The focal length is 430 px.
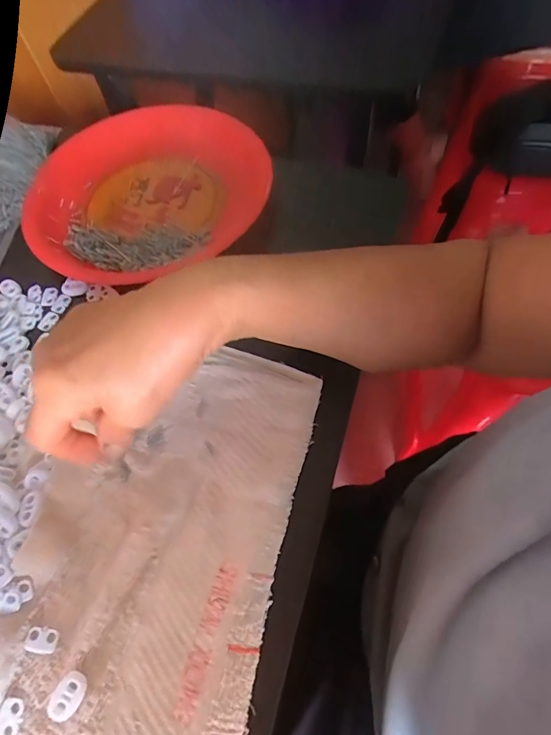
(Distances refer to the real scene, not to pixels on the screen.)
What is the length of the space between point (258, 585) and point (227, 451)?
0.277ft

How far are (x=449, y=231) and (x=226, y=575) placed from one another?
852mm

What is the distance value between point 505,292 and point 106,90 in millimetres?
573

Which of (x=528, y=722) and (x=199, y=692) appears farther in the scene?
(x=199, y=692)

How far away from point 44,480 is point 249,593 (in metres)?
0.15

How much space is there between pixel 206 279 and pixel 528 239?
21.7 centimetres

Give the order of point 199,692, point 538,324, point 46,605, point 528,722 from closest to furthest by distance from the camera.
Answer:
point 528,722 → point 199,692 → point 46,605 → point 538,324

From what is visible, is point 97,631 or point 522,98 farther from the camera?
point 522,98

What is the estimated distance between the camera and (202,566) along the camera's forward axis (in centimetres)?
25.8

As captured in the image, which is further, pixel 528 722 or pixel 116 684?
pixel 116 684

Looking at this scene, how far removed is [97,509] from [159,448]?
0.05m

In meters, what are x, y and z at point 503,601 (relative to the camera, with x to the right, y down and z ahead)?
(0.107, 0.110, 0.201)

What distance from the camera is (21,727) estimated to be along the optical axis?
230 millimetres

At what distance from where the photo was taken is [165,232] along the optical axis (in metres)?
0.40

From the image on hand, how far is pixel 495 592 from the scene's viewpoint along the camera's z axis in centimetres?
20.6

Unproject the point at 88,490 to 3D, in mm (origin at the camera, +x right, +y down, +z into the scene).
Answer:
(-126, 83, 287)

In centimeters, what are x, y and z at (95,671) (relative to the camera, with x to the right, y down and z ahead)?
(-10.0, 16.9, 23.8)

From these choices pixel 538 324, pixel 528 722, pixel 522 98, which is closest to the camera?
pixel 528 722

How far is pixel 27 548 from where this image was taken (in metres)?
0.26

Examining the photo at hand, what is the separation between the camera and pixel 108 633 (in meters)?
0.25

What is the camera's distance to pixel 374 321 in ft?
0.88

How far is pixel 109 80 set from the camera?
55.9 cm

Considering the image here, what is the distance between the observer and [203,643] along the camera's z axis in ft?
0.78
